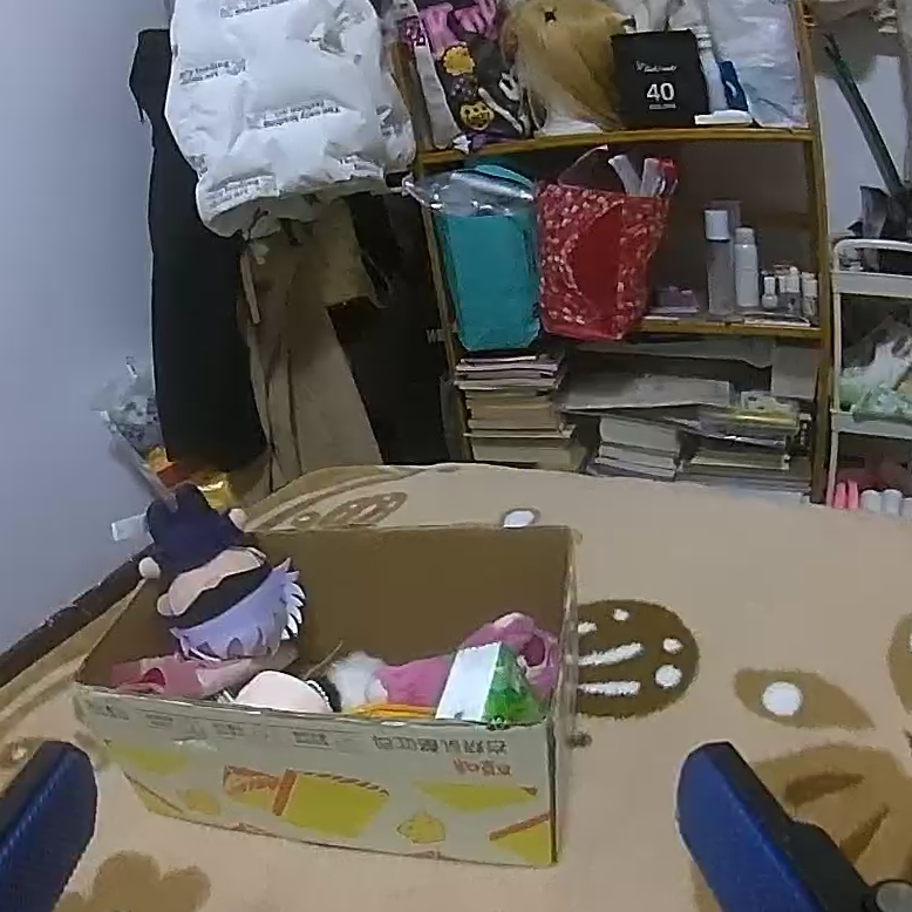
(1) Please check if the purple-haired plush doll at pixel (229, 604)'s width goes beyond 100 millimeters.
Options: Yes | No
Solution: No
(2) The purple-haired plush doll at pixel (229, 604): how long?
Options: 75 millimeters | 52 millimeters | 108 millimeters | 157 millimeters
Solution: 108 millimeters
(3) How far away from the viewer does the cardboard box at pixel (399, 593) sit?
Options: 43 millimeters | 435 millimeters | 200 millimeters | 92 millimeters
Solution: 435 millimeters
